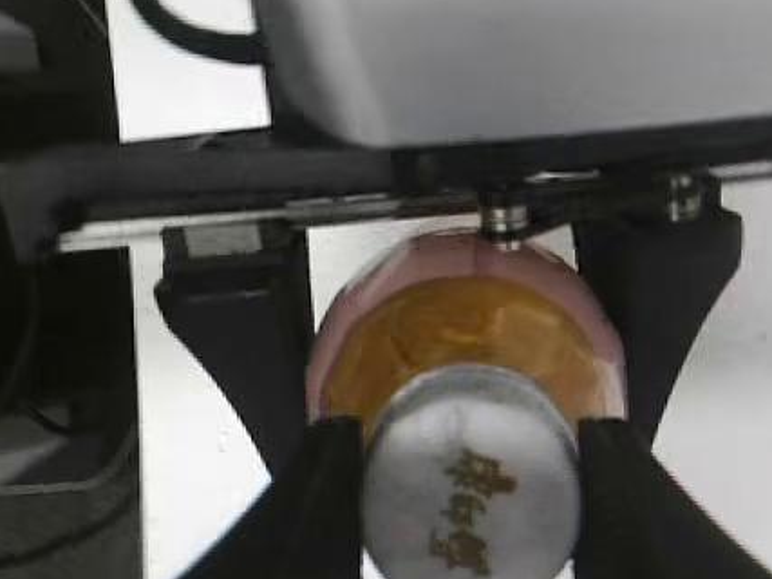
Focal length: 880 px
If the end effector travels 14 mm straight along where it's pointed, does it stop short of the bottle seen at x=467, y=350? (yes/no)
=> yes
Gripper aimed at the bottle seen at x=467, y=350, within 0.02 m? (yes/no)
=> yes
